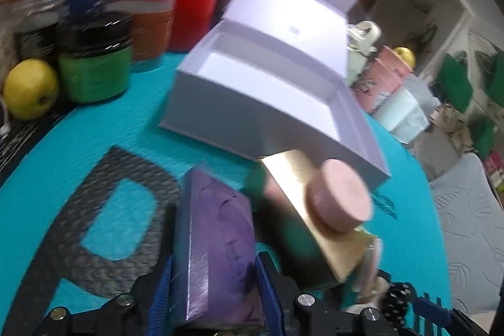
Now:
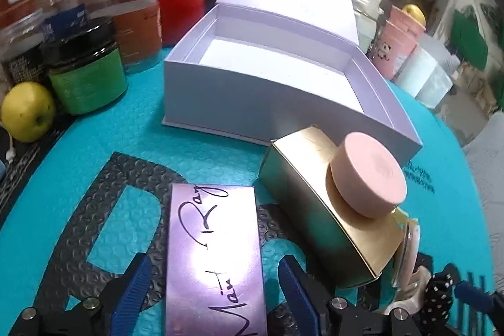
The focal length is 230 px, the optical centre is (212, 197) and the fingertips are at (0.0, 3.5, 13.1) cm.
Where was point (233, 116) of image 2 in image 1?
[227, 130]
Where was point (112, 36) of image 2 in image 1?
[128, 33]
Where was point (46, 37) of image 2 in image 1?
[62, 19]
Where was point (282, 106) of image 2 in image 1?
[270, 126]
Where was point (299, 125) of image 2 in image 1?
[284, 146]
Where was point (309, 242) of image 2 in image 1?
[284, 248]
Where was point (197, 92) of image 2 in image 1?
[201, 104]
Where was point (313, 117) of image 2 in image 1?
[296, 140]
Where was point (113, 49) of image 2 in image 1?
[127, 46]
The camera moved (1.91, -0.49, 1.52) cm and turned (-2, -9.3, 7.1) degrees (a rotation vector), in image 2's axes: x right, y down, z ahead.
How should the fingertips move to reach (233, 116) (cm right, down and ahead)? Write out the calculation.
Same point in image 1: (227, 130)
Lens distortion: small
Corrected for the turn = (227, 130) rotated by (2, 9.3, -7.1) degrees = (256, 116)
Parallax in x = 256 - 233 = 23 px
Pixels from centre = 256 - 212 = 44 px
Depth = (focal length * move right - pixels from centre * move ahead) / parallax = (230 * 1.91 - 44 * 1.52) / 23 = (439.3 - 66.88) / 23 = 372.42 / 23 = 16.2 cm
Right of the camera: about 1.6 cm
Down from the camera: about -5.9 cm
Offset = (right, down, depth) - fingertips = (1.6, -5.9, 16.2) - (0.0, 3.5, 13.1) = (1.6, -9.4, 3.1) cm
Between the fingers? no
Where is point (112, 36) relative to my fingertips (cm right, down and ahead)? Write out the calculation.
Same point in image 1: (128, 33)
Lens distortion: noticeable, but triangulation still works here
Corrected for the turn = (128, 33) rotated by (2, 9.3, -7.1) degrees = (148, 39)
Parallax in x = 148 - 112 = 36 px
Pixels from centre = 148 - 212 = -64 px
Depth = (focal length * move right - pixels from centre * move ahead) / parallax = (230 * 1.91 - (-64) * 1.52) / 36 = (439.3 - (-97.28)) / 36 = 536.58 / 36 = 14.9 cm
Right of the camera: about -8.7 cm
Down from the camera: about -14.0 cm
Offset = (right, down, depth) - fingertips = (-8.7, -14.0, 14.9) - (0.0, 3.5, 13.1) = (-8.7, -17.5, 1.8) cm
Between the fingers? no
